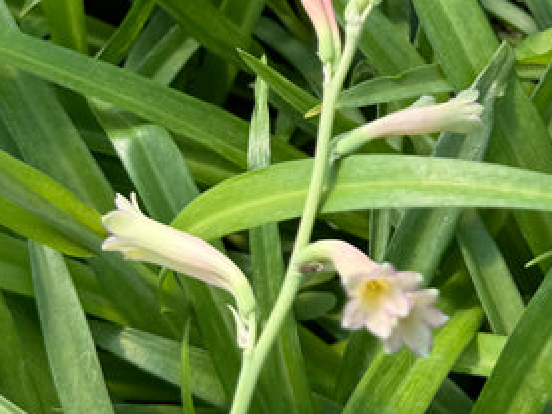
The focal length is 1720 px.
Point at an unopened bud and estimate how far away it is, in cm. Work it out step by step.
Position in the image: (417, 122)
Endpoints: (333, 144), (481, 106)
Span in the image = sqrt((481 - 333)^2 + (144 - 106)^2) = 153 px
Actual span ≈ 3.3 cm
Distance from the camera = focal length * actual span / span in the image = 1720 * 3.3 / 153 = 37.1 cm
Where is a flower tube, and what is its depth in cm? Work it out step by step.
Position in the image: (180, 257)
Endpoints: (110, 211), (254, 307)
Span in the image = sqrt((254 - 110)^2 + (307 - 211)^2) = 173 px
Actual span ≈ 3.7 cm
Distance from the camera = focal length * actual span / span in the image = 1720 * 3.7 / 173 = 36.8 cm
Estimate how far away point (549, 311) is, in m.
0.441
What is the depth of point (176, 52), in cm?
58.7
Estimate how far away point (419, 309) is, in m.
0.332
